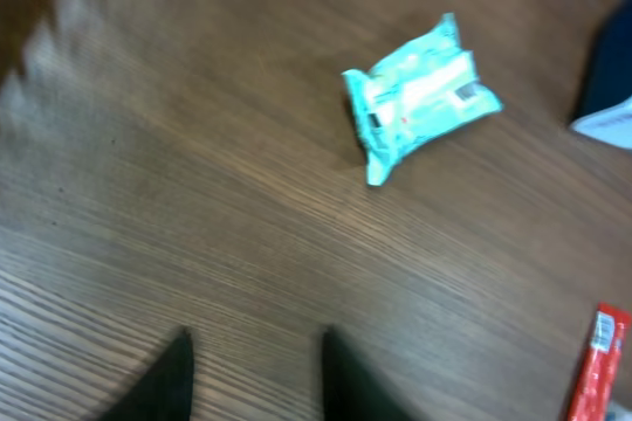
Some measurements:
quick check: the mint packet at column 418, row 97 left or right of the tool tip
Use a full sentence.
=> Relative to my fingers, the mint packet at column 418, row 97 is on my right.
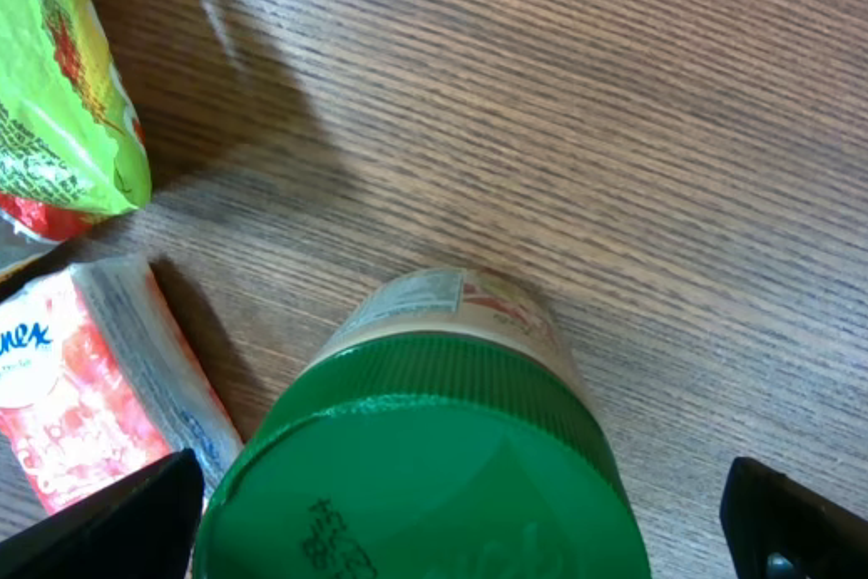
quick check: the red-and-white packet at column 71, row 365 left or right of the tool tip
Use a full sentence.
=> Relative to my fingers, the red-and-white packet at column 71, row 365 is on my left.
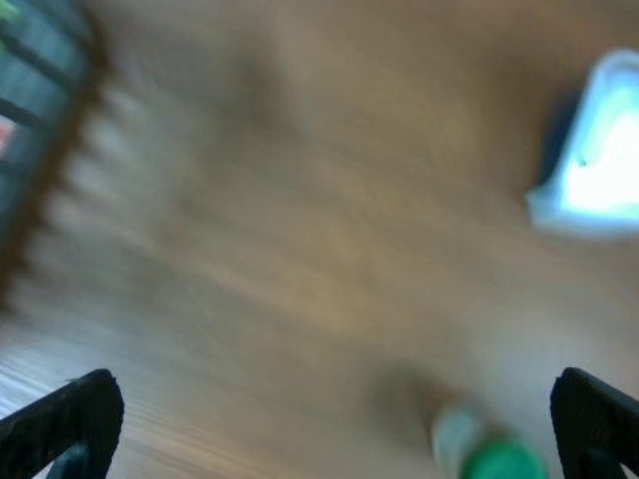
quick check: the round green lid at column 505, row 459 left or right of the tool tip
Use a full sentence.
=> Relative to my fingers, the round green lid at column 505, row 459 is on my right.
